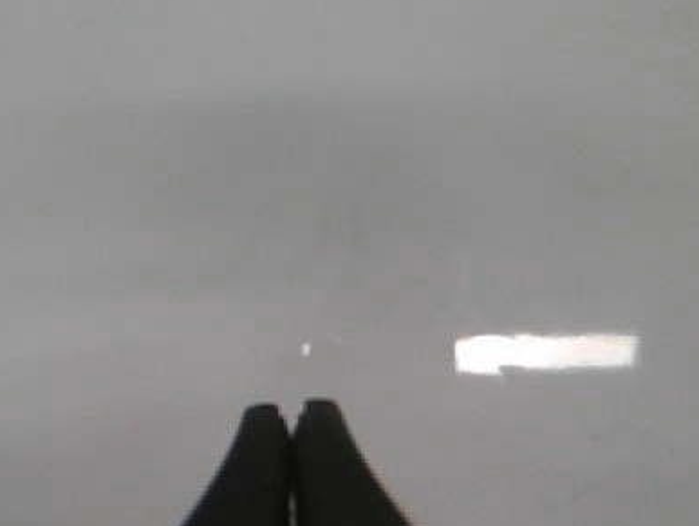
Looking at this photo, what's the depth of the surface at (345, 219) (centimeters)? 18.3 cm.
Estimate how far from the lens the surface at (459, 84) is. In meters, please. 0.181 m.
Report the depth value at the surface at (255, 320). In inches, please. 7.3 in.
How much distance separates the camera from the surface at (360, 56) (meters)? 0.182 m.
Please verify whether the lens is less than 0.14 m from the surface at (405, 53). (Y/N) N.
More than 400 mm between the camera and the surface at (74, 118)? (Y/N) N.
